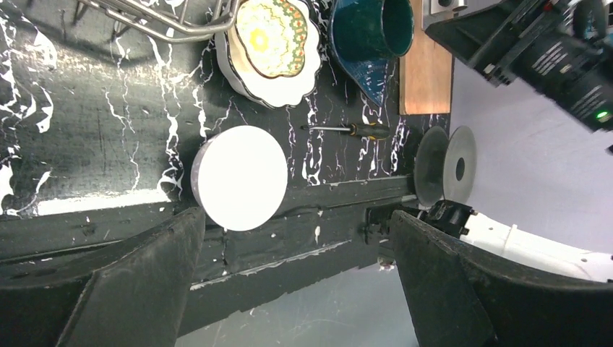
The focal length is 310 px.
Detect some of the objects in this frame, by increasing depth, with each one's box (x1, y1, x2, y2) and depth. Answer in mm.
1. white scalloped bowl: [215, 0, 322, 108]; 312 mm
2. white round container: [191, 126, 288, 231]; 325 mm
3. floral patterned dish: [215, 0, 322, 108]; 358 mm
4. dark green mug: [333, 0, 414, 61]; 414 mm
5. blue plate: [328, 0, 389, 107]; 513 mm
6. screwdriver: [301, 122, 390, 140]; 535 mm
7. wooden cutting board: [400, 0, 452, 115]; 661 mm

